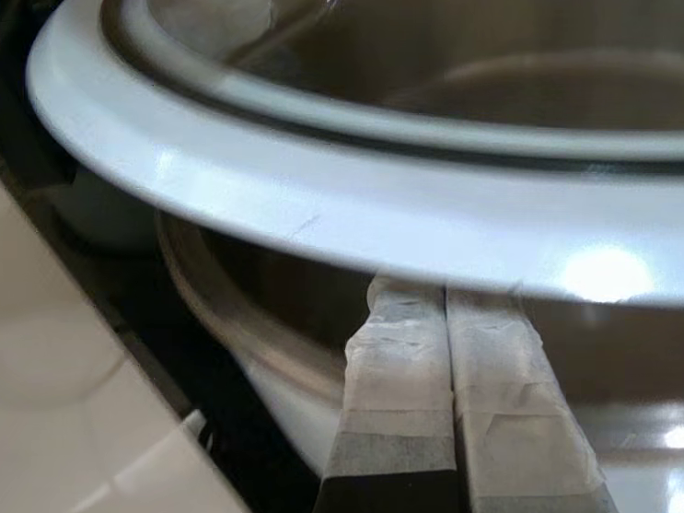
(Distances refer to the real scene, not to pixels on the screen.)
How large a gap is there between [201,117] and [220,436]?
0.625 feet

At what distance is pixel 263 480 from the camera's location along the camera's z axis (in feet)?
0.839

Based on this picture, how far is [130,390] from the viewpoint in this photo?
0.313 metres

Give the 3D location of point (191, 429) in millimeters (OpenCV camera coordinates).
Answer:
(-71, 82, 285)

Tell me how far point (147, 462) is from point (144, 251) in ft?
0.507

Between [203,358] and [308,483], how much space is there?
0.097m

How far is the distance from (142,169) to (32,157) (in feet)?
0.386

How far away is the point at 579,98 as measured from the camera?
0.306 metres

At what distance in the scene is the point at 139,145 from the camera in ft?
0.423

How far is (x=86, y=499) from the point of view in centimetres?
27.2

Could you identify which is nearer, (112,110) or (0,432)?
(112,110)

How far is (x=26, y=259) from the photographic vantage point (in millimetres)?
418

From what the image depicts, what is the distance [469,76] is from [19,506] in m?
0.313

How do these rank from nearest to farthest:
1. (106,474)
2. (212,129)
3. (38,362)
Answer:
1. (212,129)
2. (106,474)
3. (38,362)

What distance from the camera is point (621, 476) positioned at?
11.9 cm

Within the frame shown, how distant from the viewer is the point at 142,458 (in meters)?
0.281

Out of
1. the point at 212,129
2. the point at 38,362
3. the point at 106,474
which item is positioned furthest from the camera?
the point at 38,362

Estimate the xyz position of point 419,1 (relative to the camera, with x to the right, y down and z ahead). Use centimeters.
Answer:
(4.2, -13.6, 31.7)

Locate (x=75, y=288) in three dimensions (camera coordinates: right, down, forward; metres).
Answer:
(-0.165, 0.020, 0.382)

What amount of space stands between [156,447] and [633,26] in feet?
1.038

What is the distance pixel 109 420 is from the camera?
30.1 cm
